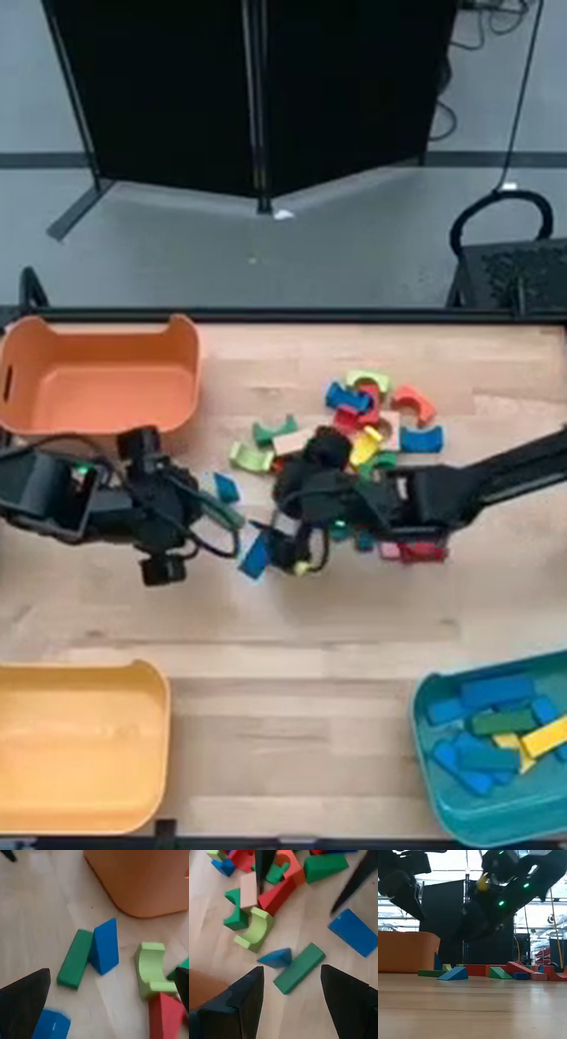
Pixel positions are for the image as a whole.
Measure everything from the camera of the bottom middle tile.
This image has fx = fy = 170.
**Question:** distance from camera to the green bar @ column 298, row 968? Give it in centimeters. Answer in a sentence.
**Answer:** From where the picture was taken, the green bar @ column 298, row 968 is about 22 centimeters away.

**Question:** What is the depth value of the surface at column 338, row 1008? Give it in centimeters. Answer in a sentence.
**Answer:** The surface at column 338, row 1008 has a depth from the camera of 8 centimeters.

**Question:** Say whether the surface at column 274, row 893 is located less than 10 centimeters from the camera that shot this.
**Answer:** No

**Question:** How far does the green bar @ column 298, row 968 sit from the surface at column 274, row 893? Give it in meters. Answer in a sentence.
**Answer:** The distance of the surface at column 274, row 893 from the green bar @ column 298, row 968 is about 0.11 meters.

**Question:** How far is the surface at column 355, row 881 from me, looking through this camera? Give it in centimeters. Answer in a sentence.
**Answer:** The surface at column 355, row 881 has a depth from the camera of 14 centimeters.

